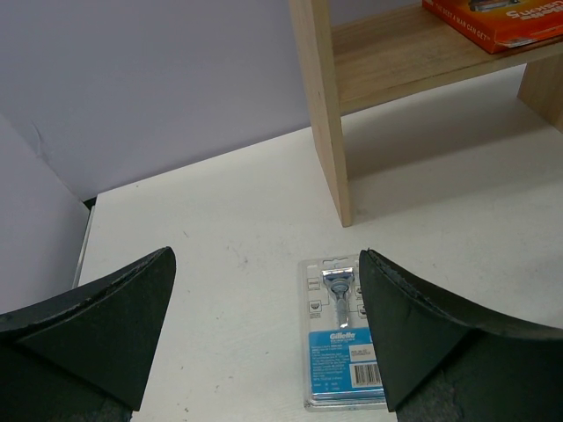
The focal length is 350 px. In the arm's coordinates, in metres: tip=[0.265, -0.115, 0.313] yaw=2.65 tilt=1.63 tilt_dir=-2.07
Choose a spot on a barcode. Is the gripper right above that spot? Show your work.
Barcode: at (364, 375)
Where the gripper would land: (334, 418)
Offset right in the picture: about 0.036 m
Offset up in the picture: about 0.034 m
Picture right, in the arm's axes = (cos(yaw), sin(yaw)) = (cos(2.65), sin(2.65)) = (-0.882, 0.472)
Picture up, in the arm's axes = (-sin(yaw), cos(yaw)) = (-0.472, -0.882)
Move = offset right * picture right + offset up * picture up = 0.036 * (-0.882, 0.472) + 0.034 * (-0.472, -0.882) = (-0.048, -0.013) m
Target = tip + move = (0.265, -0.115) + (-0.048, -0.013) = (0.217, -0.128) m
Distance to move = sqrt((-0.048)^2 + (-0.013)^2) = 0.050 m
Lined up (within 0.02 m)? 0.050 >= 0.02, so no
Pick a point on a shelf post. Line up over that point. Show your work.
Shelf post: at (310, 13)
Where the gripper would land: (334, 418)
Offset right in the picture: about 0.030 m (measured parallel to the ground, though from here the point appears left of the landing spot)
Offset up in the picture: about 0.262 m
Picture right, in the arm's axes = (cos(yaw), sin(yaw)) = (cos(2.65), sin(2.65)) = (-0.882, 0.472)
Picture up, in the arm's axes = (-sin(yaw), cos(yaw)) = (-0.472, -0.882)
Move = offset right * picture right + offset up * picture up = 0.030 * (-0.882, 0.472) + 0.262 * (-0.472, -0.882) = (-0.150, -0.217) m
Target = tip + move = (0.265, -0.115) + (-0.150, -0.217) = (0.115, -0.332) m
Distance to move = sqrt((-0.150)^2 + (-0.217)^2) = 0.264 m
Lined up already (within 0.02 m)? 0.264 >= 0.02, so no
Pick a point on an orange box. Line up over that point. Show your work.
Orange box: at (501, 25)
Where the gripper would land: (334, 418)
Offset right in the picture: about 0.222 m
Offset up in the picture: about 0.299 m
Picture right, in the arm's axes = (cos(yaw), sin(yaw)) = (cos(2.65), sin(2.65)) = (-0.882, 0.472)
Picture up, in the arm's axes = (-sin(yaw), cos(yaw)) = (-0.472, -0.882)
Move = offset right * picture right + offset up * picture up = 0.222 * (-0.882, 0.472) + 0.299 * (-0.472, -0.882) = (-0.337, -0.159) m
Target = tip + move = (0.265, -0.115) + (-0.337, -0.159) = (-0.072, -0.274) m
Distance to move = sqrt((-0.337)^2 + (-0.159)^2) = 0.373 m
Lined up already (within 0.02 m)? 0.373 >= 0.02, so no
